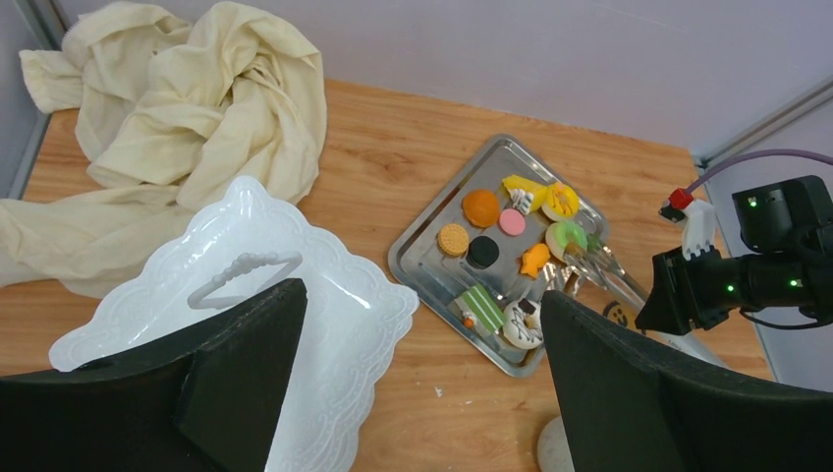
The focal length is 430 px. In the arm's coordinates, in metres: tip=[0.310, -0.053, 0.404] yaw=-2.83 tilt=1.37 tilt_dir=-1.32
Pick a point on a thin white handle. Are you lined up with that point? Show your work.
Thin white handle: at (249, 261)
Where the gripper would land if it went straight down: (356, 367)
Gap right in the picture: about -0.073 m
Gap up in the picture: about 0.053 m
Picture right, in the arm's axes = (cos(yaw), sin(yaw)) = (cos(-2.83), sin(-2.83)) = (-0.952, -0.307)
Picture up, in the arm's axes = (-sin(yaw), cos(yaw)) = (0.307, -0.952)
Move = gap right * picture right + gap up * picture up = -0.073 * (-0.952, -0.307) + 0.053 * (0.307, -0.952) = (0.086, -0.028) m
Target = tip + move = (0.310, -0.053) + (0.086, -0.028) = (0.396, -0.081) m
Distance to move = sqrt(0.086^2 + (-0.028)^2) = 0.090 m
Lined up (within 0.02 m)? 0.090 >= 0.02, so no
